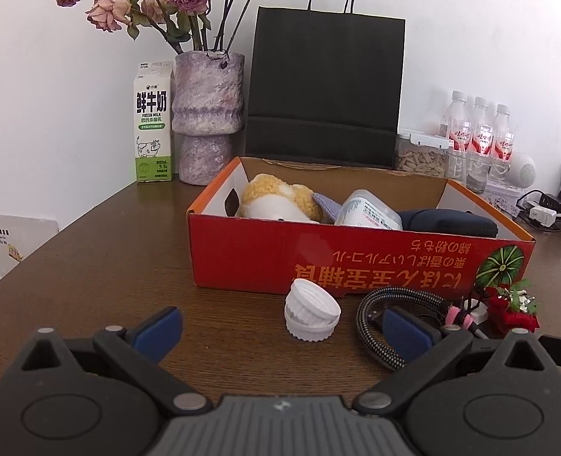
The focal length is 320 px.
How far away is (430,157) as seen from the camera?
0.508 metres

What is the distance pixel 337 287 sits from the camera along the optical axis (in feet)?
0.857

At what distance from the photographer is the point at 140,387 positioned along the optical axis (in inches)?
2.51

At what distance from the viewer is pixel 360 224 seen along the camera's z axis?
0.873 feet

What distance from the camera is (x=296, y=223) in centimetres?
23.7

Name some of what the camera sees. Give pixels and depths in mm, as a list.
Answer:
- plush toy (272, 202): 319 mm
- desk (87, 269): 281 mm
- white screw cap (311, 315): 208 mm
- red cardboard box (353, 251): 245 mm

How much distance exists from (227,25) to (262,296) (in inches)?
21.31

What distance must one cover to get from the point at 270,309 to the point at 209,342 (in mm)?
59

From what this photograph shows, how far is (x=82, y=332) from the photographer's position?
201 mm

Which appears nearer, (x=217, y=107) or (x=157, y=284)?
(x=157, y=284)

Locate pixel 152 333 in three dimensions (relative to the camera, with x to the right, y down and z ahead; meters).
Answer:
(-0.047, 0.038, 0.104)

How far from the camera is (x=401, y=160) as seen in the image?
0.518 m

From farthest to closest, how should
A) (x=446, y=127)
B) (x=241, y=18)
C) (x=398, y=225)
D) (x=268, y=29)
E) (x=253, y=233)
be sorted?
(x=446, y=127) > (x=241, y=18) > (x=268, y=29) > (x=398, y=225) > (x=253, y=233)

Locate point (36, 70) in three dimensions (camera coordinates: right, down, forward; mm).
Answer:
(-647, -421, 569)

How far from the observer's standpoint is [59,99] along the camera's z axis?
1.976 feet

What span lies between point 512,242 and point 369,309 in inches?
5.99

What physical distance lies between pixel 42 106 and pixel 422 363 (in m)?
0.925

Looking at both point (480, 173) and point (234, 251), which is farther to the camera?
point (480, 173)
